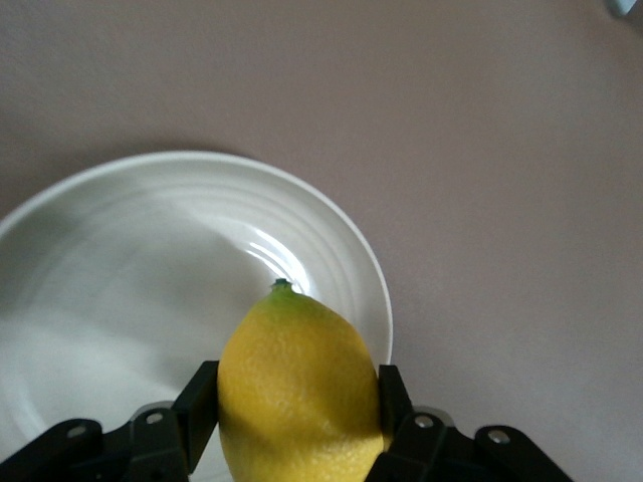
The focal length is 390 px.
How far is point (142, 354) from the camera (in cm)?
18.2
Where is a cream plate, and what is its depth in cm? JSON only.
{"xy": [135, 263], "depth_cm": 17.3}
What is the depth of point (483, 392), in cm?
28.4
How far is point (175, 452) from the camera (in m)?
0.09
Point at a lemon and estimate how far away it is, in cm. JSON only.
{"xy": [297, 379], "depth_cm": 12.2}
